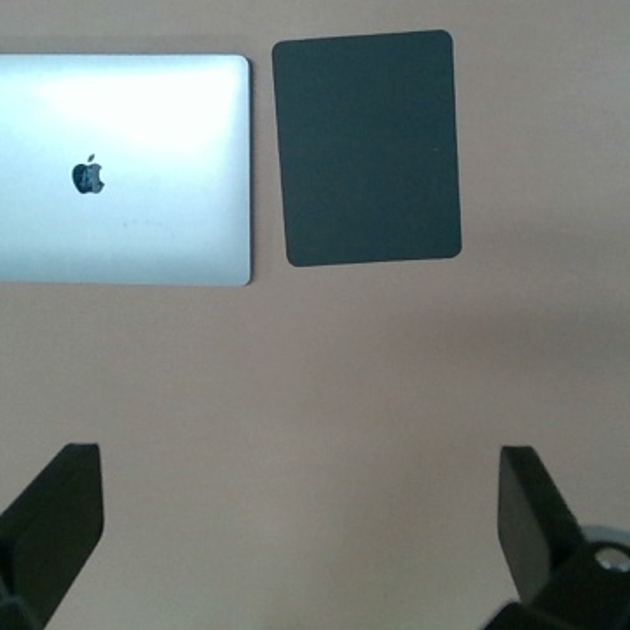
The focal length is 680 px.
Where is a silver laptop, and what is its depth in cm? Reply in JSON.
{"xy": [82, 166], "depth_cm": 62.7}
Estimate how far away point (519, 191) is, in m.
0.627
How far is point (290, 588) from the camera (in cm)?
68.3
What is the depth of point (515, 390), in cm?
65.2
